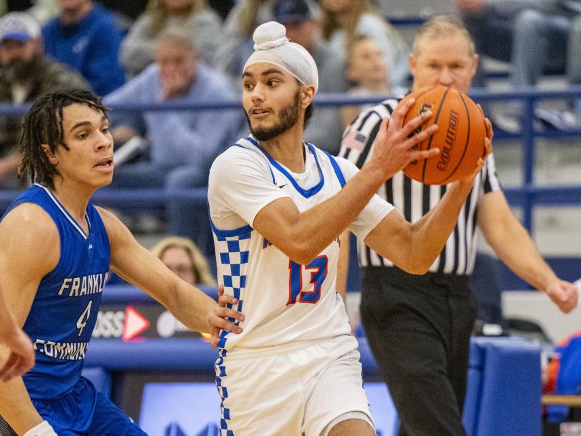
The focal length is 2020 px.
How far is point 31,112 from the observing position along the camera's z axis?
7.54m

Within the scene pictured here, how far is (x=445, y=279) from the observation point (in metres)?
8.93

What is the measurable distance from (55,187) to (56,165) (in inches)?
3.2

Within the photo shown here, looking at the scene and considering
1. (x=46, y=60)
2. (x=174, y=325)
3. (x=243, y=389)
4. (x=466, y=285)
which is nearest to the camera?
(x=243, y=389)

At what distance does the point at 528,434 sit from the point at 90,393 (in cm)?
279

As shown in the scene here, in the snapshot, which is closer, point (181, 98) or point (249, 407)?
point (249, 407)

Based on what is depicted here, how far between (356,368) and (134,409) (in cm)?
288

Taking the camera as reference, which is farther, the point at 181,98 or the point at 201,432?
the point at 181,98

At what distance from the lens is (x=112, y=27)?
689 inches

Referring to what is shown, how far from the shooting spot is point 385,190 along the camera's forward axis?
9089 millimetres

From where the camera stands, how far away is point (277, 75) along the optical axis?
7332mm

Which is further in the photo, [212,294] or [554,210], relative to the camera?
[554,210]

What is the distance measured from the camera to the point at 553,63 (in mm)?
18299

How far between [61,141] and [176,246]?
219 inches

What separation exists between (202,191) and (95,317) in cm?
697

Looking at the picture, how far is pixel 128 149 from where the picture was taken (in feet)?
51.6

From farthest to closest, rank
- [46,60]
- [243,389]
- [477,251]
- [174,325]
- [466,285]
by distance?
[46,60] → [477,251] → [174,325] → [466,285] → [243,389]

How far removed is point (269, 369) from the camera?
23.2 feet

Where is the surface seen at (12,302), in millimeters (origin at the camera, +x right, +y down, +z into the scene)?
(-936, 286, 6791)

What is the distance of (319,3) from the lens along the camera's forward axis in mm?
18422

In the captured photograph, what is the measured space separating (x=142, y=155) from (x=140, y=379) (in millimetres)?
6231

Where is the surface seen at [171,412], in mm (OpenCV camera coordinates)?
(-586, 962, 9974)

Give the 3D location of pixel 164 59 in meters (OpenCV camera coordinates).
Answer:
(-0.96, -1.21, 15.41)
